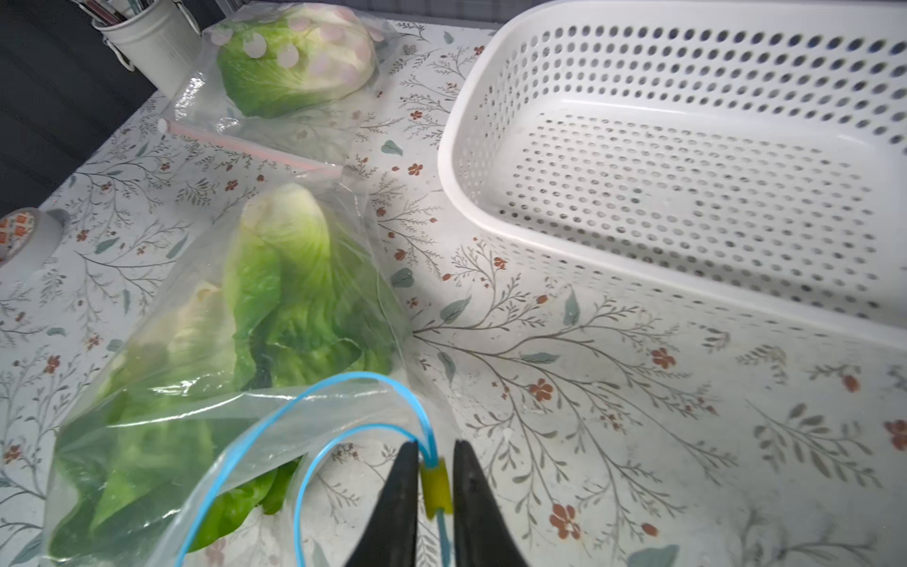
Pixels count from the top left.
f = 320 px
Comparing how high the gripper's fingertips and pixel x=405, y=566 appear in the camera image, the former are higher.
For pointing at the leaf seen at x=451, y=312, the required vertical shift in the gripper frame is down.
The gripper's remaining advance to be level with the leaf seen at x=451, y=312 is 17.2 centimetres.
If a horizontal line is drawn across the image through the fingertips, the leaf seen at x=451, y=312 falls above it.
